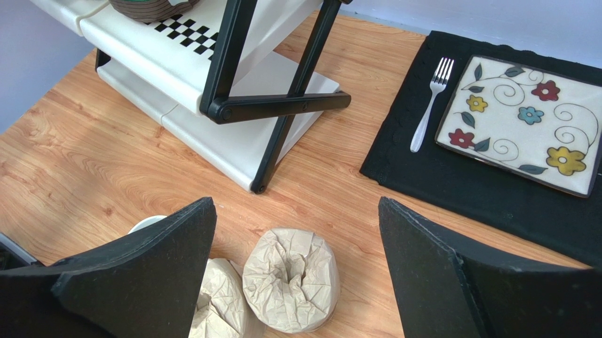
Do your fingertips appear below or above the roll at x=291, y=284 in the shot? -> above
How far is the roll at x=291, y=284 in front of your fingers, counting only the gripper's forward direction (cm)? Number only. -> 2.5
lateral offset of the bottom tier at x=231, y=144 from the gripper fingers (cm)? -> left: 11.1
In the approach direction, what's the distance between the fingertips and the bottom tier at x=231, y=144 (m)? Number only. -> 0.273
